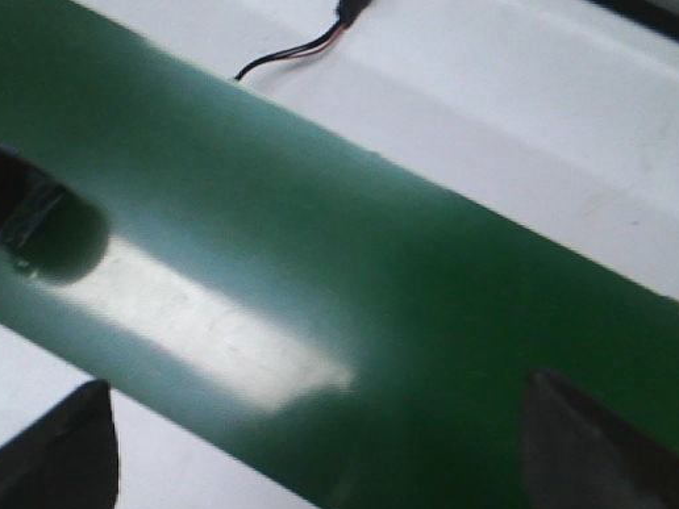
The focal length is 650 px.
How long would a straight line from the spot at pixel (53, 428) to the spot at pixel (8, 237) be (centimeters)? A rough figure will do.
They're about 19 cm apart.
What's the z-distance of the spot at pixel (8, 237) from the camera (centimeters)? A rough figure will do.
Estimated at 26 cm.
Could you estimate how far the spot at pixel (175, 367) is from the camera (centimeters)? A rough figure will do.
Its depth is about 27 cm.
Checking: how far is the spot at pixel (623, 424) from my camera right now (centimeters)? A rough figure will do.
Looks like 9 cm.
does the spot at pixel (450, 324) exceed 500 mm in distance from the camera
no
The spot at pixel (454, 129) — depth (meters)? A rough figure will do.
Somewhere near 0.37 m.
